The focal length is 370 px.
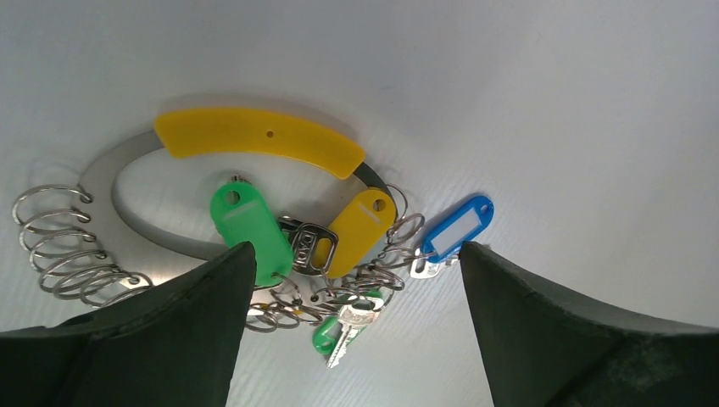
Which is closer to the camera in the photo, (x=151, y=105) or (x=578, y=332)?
(x=578, y=332)

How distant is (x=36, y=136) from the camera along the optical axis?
125mm

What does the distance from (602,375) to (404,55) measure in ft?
0.439

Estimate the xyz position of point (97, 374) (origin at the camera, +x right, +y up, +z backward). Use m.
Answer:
(-0.044, -0.028, -0.060)

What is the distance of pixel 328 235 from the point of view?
16.7cm

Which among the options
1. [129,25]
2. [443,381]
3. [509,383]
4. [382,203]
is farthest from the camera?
[443,381]

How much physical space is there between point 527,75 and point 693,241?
0.769 feet

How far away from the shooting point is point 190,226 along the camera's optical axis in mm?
155

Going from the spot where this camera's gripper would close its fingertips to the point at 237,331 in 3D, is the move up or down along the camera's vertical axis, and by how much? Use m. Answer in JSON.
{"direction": "down", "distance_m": 0.026}

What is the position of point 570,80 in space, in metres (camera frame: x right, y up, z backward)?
(0.108, 0.066, -0.188)

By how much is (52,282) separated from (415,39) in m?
0.179

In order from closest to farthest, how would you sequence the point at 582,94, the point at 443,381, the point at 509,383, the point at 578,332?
1. the point at 578,332
2. the point at 509,383
3. the point at 582,94
4. the point at 443,381

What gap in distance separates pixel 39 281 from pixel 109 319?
0.107 meters

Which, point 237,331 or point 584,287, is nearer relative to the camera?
point 237,331

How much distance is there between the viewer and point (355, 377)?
9.00 inches

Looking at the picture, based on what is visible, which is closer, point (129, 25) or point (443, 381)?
point (129, 25)

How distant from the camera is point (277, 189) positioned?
161 mm

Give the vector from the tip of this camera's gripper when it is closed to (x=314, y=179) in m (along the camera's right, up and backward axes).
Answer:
(-0.020, 0.030, -0.016)

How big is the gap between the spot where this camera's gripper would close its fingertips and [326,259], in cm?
2.7

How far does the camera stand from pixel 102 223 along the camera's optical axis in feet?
0.468

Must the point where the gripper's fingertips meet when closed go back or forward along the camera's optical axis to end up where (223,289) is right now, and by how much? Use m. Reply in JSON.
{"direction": "back", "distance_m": 0.036}

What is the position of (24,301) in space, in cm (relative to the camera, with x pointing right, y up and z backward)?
(-13.6, -3.8, -14.6)

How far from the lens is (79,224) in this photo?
140 mm

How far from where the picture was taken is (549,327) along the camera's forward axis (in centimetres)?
7.9

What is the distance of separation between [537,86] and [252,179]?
146mm

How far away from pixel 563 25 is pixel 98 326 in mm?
211

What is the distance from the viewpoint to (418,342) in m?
0.234
